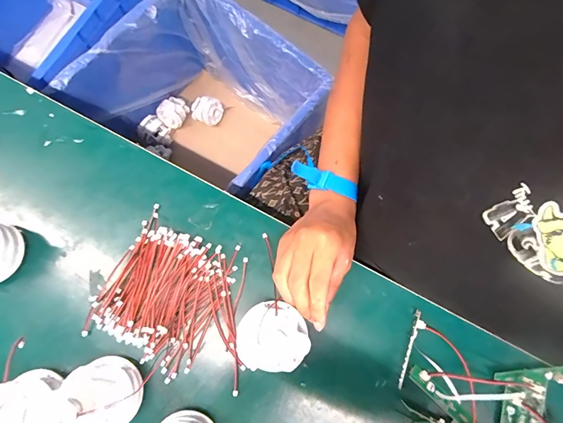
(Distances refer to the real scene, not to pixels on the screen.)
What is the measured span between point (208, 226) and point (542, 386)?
39.3cm

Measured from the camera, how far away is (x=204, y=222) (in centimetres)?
40.1

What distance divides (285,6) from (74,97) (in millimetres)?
1019

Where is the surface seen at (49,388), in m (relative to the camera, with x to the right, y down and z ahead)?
(-0.217, 0.165, 0.315)

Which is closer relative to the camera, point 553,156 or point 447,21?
point 553,156

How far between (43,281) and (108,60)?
491 millimetres

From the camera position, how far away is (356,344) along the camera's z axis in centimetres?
37.3

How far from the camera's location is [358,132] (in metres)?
0.382

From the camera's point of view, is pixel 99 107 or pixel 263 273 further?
pixel 99 107

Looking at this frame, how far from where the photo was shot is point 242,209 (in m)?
0.406

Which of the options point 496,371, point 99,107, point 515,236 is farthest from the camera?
point 99,107

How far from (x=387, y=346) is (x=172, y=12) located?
76.7 centimetres

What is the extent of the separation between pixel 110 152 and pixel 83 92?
360 millimetres

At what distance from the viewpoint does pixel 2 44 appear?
0.964 metres

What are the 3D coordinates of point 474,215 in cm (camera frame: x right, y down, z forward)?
(12.6, 0.3, 21.8)

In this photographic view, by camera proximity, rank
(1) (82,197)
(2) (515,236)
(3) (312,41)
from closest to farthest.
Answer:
(2) (515,236) < (1) (82,197) < (3) (312,41)

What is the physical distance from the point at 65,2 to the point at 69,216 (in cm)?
97.0

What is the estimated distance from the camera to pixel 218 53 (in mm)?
825

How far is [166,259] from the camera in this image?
0.365 m

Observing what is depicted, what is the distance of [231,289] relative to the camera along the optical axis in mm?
381

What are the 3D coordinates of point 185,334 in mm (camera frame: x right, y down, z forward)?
(-104, 134, 366)

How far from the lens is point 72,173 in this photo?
0.417 metres

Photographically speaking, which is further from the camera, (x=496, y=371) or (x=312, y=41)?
(x=312, y=41)
